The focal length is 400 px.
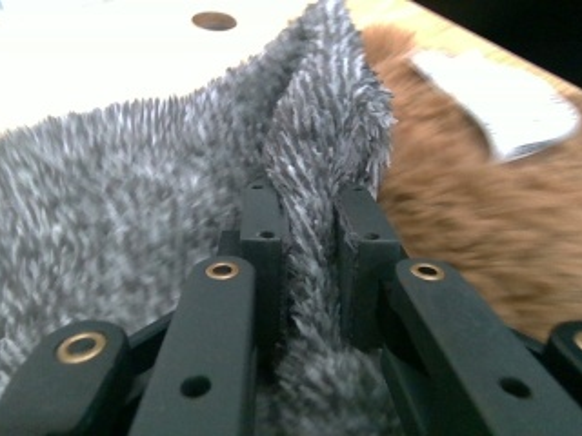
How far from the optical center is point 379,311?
0.280ft

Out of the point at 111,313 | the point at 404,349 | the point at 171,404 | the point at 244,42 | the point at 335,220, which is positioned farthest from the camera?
the point at 244,42

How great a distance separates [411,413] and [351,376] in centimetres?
2.2

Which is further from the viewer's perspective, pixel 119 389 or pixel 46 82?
pixel 46 82

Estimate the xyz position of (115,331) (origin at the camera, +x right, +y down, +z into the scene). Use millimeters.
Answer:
(-29, 19, 63)

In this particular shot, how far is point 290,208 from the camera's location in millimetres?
102

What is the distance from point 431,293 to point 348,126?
5.8 cm

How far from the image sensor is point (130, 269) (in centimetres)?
13.5

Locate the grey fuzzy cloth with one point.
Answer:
[77, 208]

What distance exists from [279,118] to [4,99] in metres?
0.292

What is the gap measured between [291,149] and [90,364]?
0.073 metres

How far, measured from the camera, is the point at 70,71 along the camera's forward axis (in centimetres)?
32.8

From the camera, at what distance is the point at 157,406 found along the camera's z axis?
0.156ft

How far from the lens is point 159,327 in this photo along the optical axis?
74 millimetres

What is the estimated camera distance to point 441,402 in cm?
5.8

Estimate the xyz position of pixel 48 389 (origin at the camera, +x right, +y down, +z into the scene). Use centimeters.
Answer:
(-3.3, 2.3, 5.1)

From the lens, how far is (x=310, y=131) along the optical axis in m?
0.110
